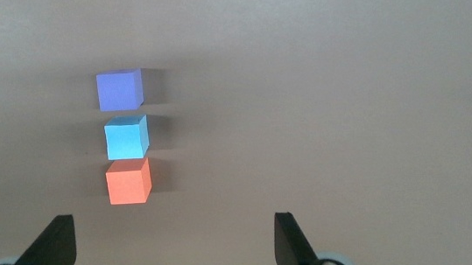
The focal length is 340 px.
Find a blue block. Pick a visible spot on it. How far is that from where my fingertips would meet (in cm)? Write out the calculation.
Where the fingertips would meet: at (175, 219), depth ≈ 16.4 cm
Blue block: at (127, 138), depth ≈ 55.7 cm
Ahead = object depth - fingertip depth = 55.7 - 16.4 = 39.3 cm
Right of the fingertips ≈ -10.4 cm
Down from the fingertips ≈ 1.1 cm
Total distance = sqrt(ahead^2 + right^2 + down^2) = sqrt(39.3^2 + (-10.4)^2 + 1.1^2) = 40.7 cm
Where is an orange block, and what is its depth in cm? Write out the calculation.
Location: (129, 182)
Edge pixels: (107, 184), (150, 180)
Size in the image = sqrt((150 - 107)^2 + (184 - 180)^2) = 43 px
Physical size ≈ 7.6 cm
Distance = focal length * physical size / size in the image = 340 * 7.6 / 43 = 60.1 cm
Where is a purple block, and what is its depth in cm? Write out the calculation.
Location: (120, 90)
Edge pixels: (118, 71), (122, 110)
Size in the image = sqrt((122 - 118)^2 + (110 - 71)^2) = 39 px
Physical size ≈ 6.4 cm
Distance = focal length * physical size / size in the image = 340 * 6.4 / 39 = 55.8 cm
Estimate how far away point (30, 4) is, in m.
0.578
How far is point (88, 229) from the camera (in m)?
0.668
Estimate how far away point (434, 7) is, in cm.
54.7
